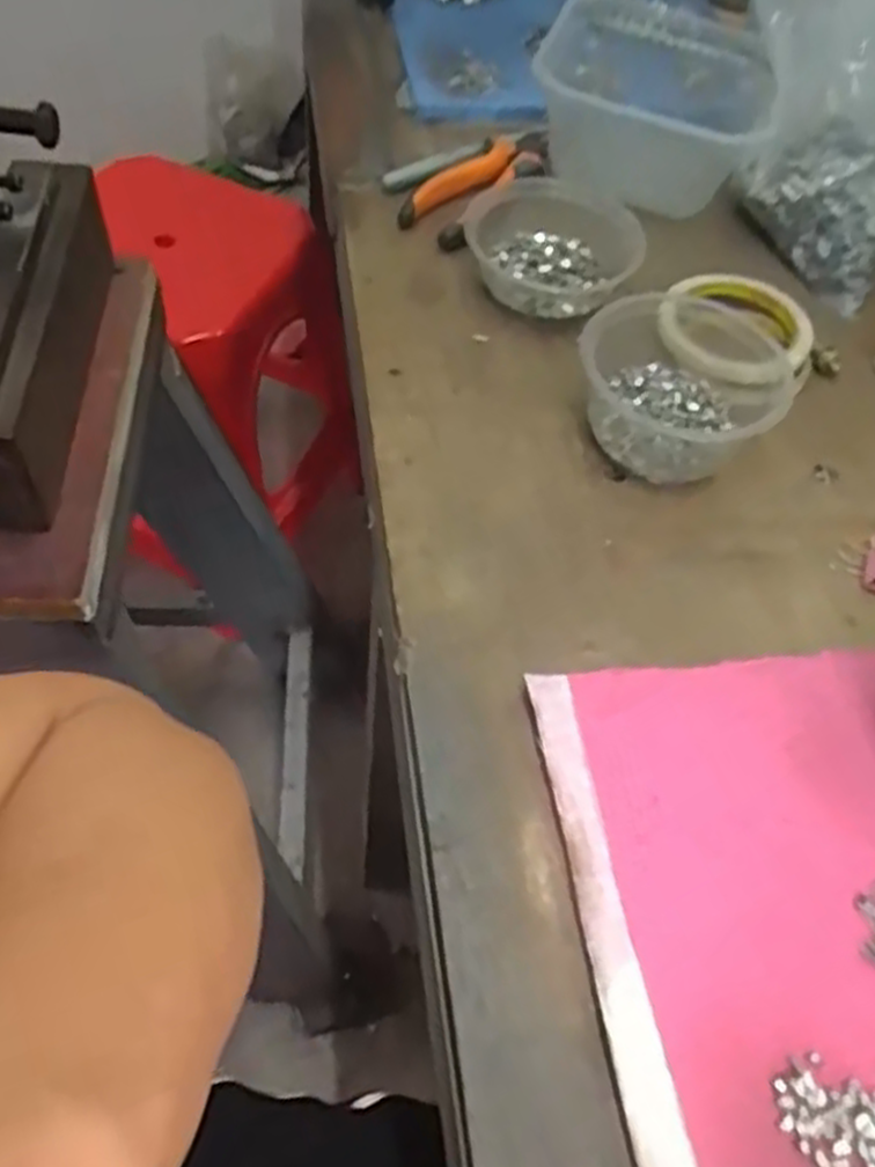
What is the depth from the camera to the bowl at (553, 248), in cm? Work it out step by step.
Opposite edges: (465, 240), (646, 240)
Real size parallel to the image plane: about 12.0 cm
Apparent size = 646 - 465 = 181 px
Focal length: about 910 px
Depth = focal length * real size / apparent size = 910 * 12.0 / 181 = 60.3 cm
